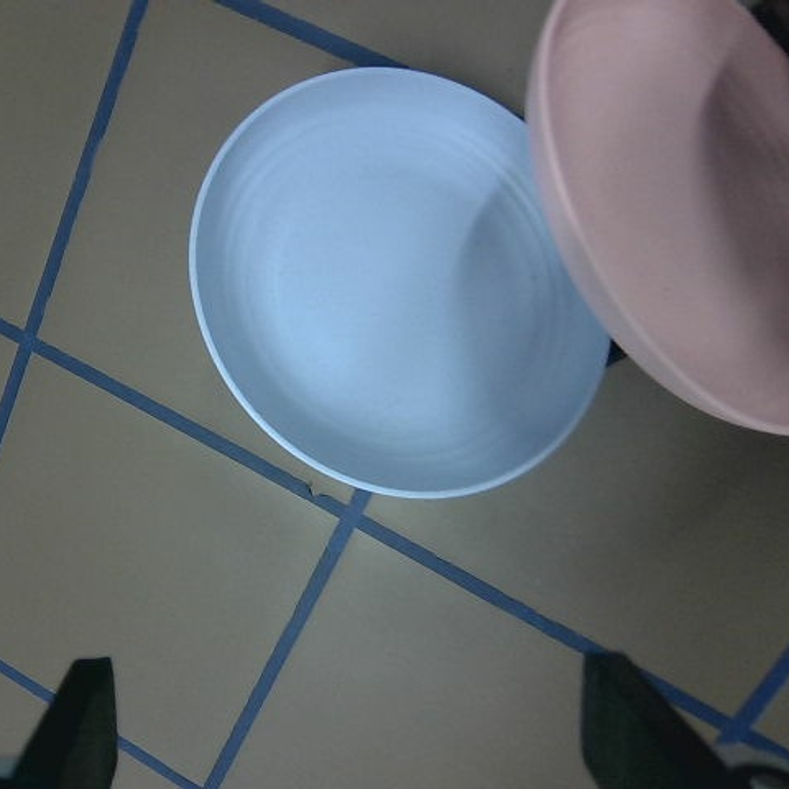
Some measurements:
(1) How far off are the gripper fingertips from the pink plate @ column 668, row 106?
Options: 128.1 cm | 27.7 cm | 59.6 cm
Solution: 27.7 cm
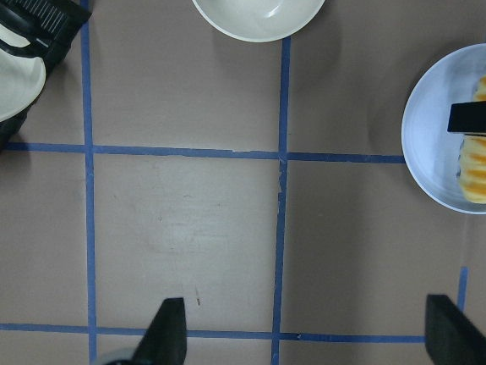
(2) How far off are the gripper fingertips from the round white plate @ column 431, row 149?
Options: 73.6 cm | 38.1 cm
Solution: 38.1 cm
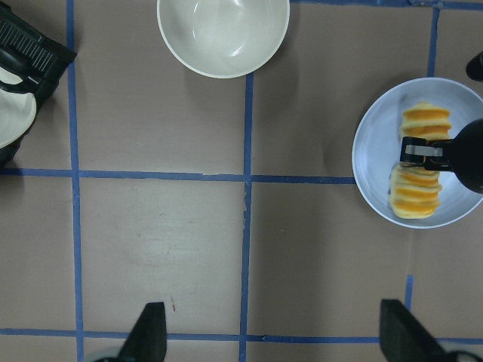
(3) How far off are the gripper fingertips from the round white plate @ column 376, row 148?
Options: 38.0 cm | 18.9 cm
Solution: 38.0 cm
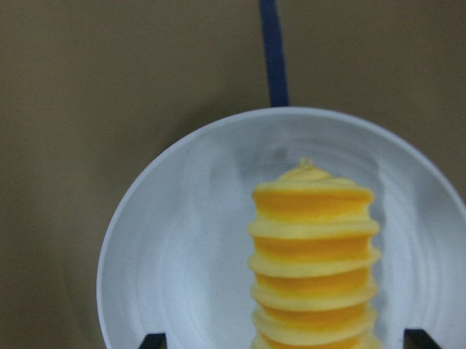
(4) How far off are the gripper fingertips from the round white plate @ column 174, row 275?
Options: 4.8 cm | 1.4 cm | 2.6 cm | 8.9 cm
Solution: 8.9 cm
